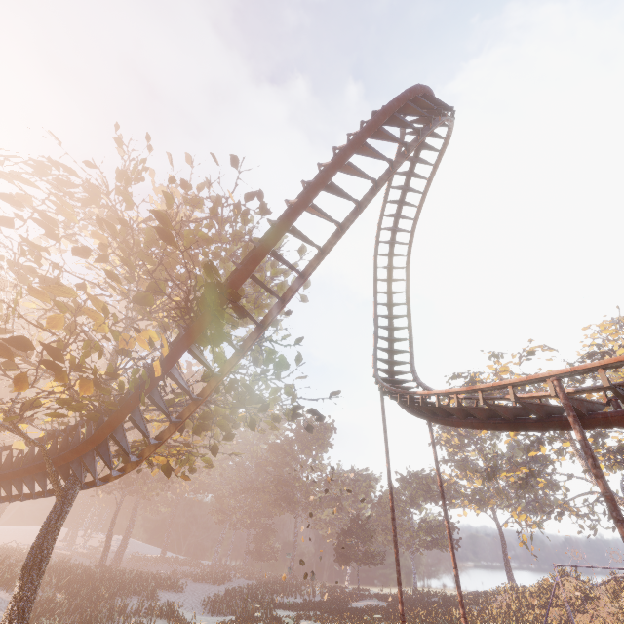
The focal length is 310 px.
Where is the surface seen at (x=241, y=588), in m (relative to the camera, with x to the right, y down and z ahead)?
(-8.78, 34.33, 38.75)

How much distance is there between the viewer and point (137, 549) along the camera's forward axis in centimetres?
7731

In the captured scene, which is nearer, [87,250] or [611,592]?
[87,250]

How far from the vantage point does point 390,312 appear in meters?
20.9

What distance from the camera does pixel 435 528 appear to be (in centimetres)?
5606

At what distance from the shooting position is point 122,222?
9.07m

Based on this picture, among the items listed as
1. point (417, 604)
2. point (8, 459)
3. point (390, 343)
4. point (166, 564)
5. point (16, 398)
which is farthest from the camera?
point (166, 564)

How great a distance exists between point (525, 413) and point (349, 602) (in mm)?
43013

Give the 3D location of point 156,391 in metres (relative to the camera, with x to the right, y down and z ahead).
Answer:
(-4.58, 2.34, 9.20)

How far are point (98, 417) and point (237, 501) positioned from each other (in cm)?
7413

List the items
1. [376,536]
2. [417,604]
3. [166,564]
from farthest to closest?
[166,564], [376,536], [417,604]

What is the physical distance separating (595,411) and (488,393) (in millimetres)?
31709

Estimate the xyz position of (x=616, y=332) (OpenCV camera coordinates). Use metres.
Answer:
(44.68, 3.07, 45.75)

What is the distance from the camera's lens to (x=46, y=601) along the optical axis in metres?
23.7

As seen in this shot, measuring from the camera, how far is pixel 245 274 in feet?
28.2

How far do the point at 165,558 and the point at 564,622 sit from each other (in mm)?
66173

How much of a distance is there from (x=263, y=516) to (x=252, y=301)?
7598 centimetres

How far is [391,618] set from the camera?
2916 cm

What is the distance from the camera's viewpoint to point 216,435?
15992 mm

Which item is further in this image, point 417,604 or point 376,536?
point 376,536

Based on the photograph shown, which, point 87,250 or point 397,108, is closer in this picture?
point 87,250

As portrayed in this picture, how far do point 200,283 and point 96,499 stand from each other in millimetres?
91092

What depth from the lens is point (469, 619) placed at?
30.6 m
